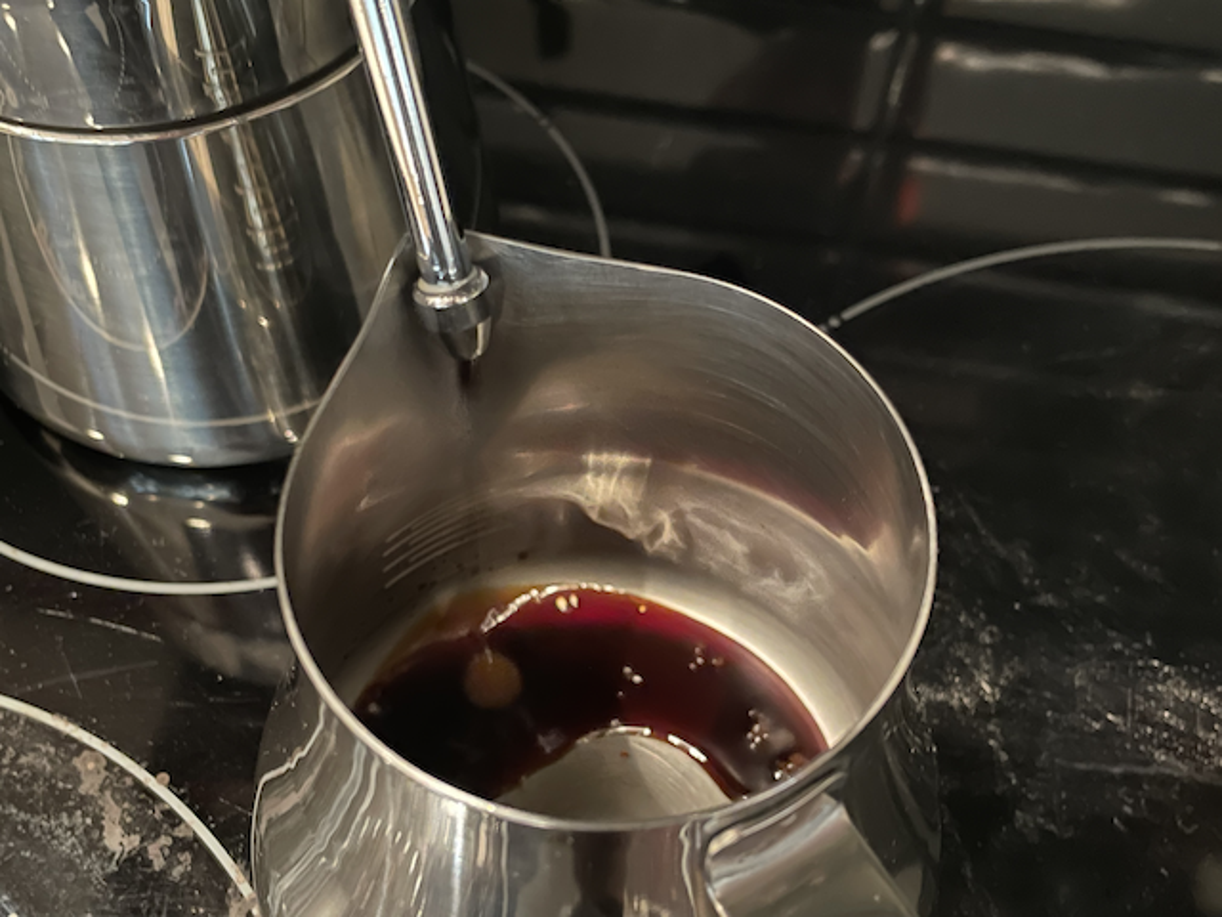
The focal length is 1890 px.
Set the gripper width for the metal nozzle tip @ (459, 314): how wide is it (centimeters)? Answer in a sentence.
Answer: From the image, the width of the metal nozzle tip @ (459, 314) is estimated at 1.0 centimeters.
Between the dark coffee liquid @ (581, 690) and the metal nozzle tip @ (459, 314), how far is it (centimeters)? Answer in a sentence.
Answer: A string stretched from the metal nozzle tip @ (459, 314) to the dark coffee liquid @ (581, 690) would measure 5.8 centimeters.
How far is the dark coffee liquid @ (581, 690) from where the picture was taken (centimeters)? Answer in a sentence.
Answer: Relative to the camera, the dark coffee liquid @ (581, 690) sits at a depth of 25.8 centimeters.
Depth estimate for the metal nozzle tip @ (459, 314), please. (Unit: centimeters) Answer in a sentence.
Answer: The metal nozzle tip @ (459, 314) has a depth from the camera of 23.2 centimeters.
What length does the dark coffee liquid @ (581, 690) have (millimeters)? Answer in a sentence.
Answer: The longest visible dimension of the dark coffee liquid @ (581, 690) is 59 millimeters.
